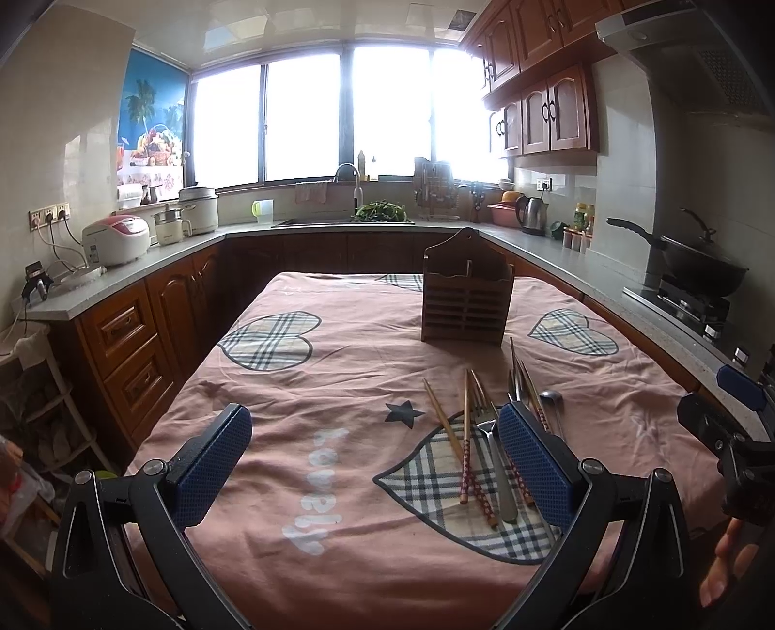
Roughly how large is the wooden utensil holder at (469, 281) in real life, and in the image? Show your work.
Physical size ≈ 19.0 cm
Edge pixels: (465, 340), (471, 227)
Size in pixels = √((471 − 465)² + (340 − 227)²) = 113 px
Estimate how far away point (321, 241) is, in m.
1.535
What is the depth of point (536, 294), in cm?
70.0
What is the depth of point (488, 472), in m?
0.247
